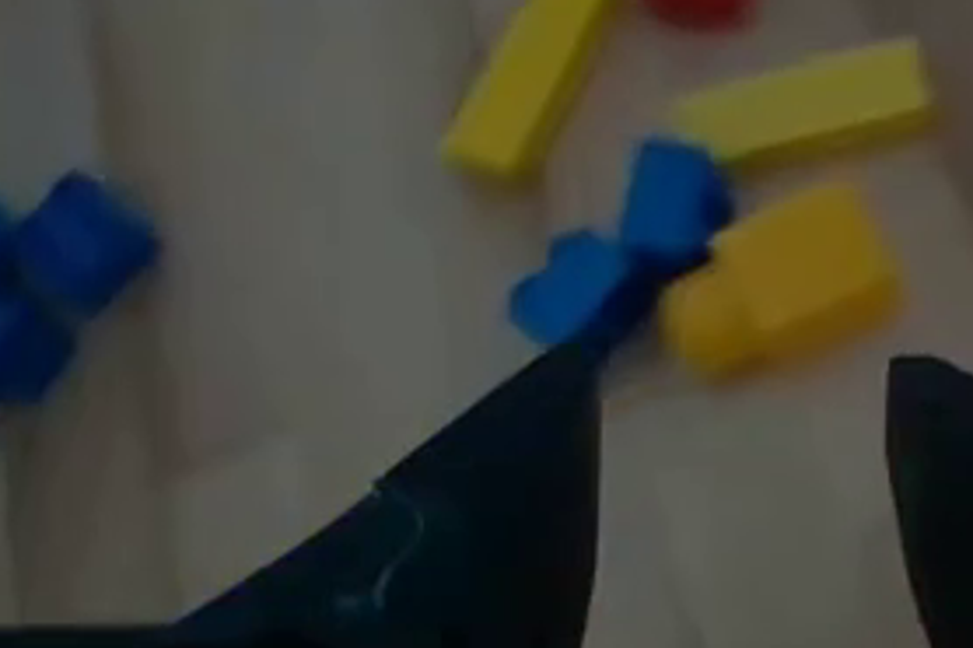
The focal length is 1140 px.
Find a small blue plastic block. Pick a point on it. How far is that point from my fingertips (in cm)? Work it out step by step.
Where the fingertips would meet: at (759, 388), depth ≈ 10.9 cm
Small blue plastic block: at (680, 208), depth ≈ 30.2 cm
Forward = object depth − fingertip depth = 30.2 − 10.9 = 19.3 cm
Right of the fingertips ≈ -0.2 cm
Down from the fingertips ≈ -1.5 cm
Total distance = √(forward² + right² + down²) = √(19.3² + (-0.2)² + (-1.5)²) = 19.4 cm
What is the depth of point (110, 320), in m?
0.361
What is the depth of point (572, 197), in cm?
34.6
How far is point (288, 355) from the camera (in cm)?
34.4
